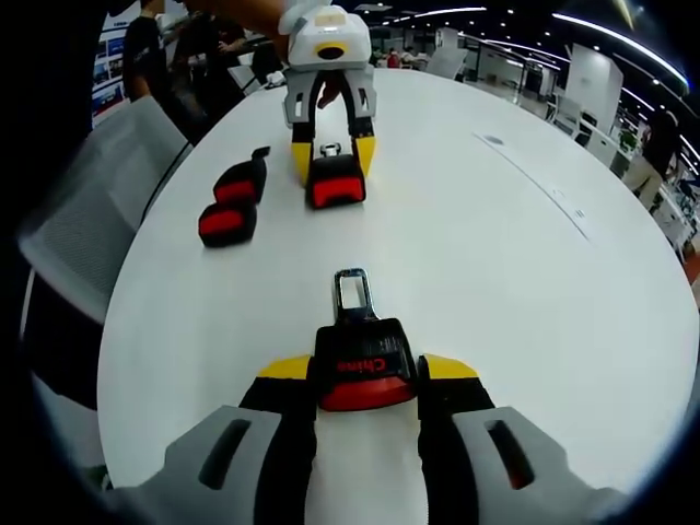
Which has the lower depth value, the spot at <377, 396> or the spot at <455, 337>? spot at <377, 396>
In this image, which is closer: the spot at <395, 455> or the spot at <330, 84>? spot at <395, 455>
From the spot at <406, 389>, how far is the spot at <370, 158>? Answer in meters. Just the number. 0.214
Please tell me the depth of the spot at <370, 158> as seen from the camera. Answer in meters. Just the number. 0.228
What distance separates the spot at <406, 389> from the camera? Answer in meters. Just the number. 0.094
Quick one: depth of the spot at <377, 263>? Answer in meters. Just the number. 0.173
